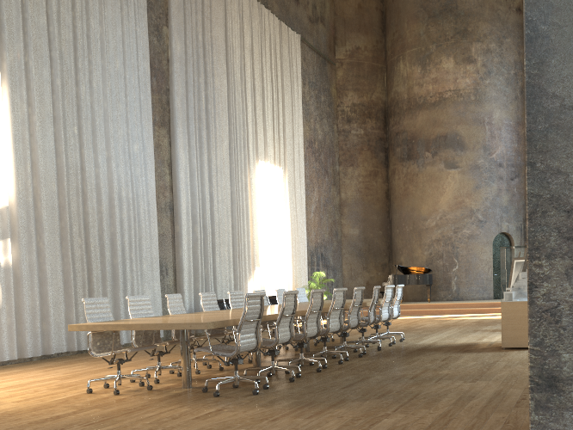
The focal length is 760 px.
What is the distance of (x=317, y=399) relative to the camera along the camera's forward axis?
695cm

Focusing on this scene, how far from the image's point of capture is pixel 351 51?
28200 millimetres

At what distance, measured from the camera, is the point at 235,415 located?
6.23 metres

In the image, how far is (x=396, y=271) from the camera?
27557mm

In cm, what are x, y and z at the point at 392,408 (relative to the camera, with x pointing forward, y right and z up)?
(625, 90, -164)

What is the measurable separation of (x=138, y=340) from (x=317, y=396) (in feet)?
8.96

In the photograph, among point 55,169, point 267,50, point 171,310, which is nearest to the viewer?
point 171,310

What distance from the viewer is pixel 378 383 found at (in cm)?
792

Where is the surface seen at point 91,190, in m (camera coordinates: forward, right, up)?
(13.84, -3.45, 0.41)

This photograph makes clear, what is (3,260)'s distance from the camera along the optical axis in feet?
38.2

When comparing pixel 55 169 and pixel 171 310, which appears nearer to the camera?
pixel 171 310

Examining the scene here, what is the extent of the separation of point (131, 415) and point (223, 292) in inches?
462

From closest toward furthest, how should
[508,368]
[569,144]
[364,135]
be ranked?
[569,144] → [508,368] → [364,135]

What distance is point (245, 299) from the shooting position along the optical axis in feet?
24.5

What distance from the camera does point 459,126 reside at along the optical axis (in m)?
26.0

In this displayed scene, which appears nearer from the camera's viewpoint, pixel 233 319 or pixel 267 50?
pixel 233 319

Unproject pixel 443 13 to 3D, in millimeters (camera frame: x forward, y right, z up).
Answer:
(26490, 5266, 6639)

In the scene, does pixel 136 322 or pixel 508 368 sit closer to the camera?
pixel 136 322

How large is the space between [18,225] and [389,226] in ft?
60.1

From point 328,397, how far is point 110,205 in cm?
835

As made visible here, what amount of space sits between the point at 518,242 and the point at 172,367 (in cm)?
1954

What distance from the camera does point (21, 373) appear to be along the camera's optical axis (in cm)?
1033

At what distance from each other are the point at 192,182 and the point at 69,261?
4.84 m
